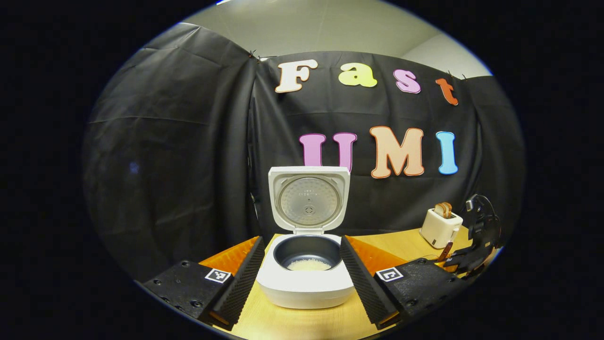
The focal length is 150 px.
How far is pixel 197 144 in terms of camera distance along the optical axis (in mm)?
473

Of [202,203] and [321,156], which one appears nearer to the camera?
[202,203]

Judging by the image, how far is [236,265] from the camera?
0.086 meters

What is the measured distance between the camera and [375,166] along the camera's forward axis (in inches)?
27.42

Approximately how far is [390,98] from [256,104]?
0.763m

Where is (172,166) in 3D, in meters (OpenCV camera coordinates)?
(-0.433, -0.022, 0.373)

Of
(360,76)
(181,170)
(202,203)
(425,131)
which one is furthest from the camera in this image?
(360,76)

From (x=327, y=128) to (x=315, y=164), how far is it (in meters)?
0.223

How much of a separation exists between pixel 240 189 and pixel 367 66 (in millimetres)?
1109

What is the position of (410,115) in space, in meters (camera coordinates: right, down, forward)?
(0.602, -0.350, 0.610)

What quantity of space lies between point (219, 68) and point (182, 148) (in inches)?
19.73

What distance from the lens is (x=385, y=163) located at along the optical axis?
2.230ft

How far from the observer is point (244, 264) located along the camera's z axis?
0.091m

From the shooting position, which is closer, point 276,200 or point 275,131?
point 276,200

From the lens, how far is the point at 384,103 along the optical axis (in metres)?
0.648

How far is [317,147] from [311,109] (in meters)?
0.246

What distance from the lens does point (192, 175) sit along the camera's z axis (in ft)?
1.505

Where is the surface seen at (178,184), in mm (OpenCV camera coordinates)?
(-426, 50, 394)

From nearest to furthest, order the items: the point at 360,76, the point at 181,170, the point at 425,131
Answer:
the point at 181,170, the point at 425,131, the point at 360,76

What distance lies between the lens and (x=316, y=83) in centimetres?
75.0

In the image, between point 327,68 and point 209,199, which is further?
point 327,68

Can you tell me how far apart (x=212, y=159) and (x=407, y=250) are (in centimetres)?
95.6

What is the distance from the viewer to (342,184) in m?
0.414
